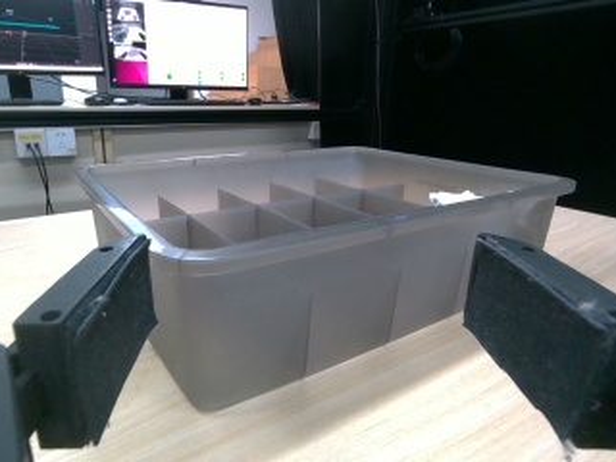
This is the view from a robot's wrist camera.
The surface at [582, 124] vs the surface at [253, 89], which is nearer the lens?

The surface at [582, 124].

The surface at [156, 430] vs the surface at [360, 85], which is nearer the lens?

The surface at [156, 430].

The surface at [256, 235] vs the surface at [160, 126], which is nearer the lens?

The surface at [256, 235].

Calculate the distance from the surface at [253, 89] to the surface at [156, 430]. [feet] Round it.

Roughly 7ft.

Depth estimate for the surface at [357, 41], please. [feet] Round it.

Roughly 5ft.

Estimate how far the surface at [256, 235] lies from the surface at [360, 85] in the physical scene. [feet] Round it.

Roughly 4ft.

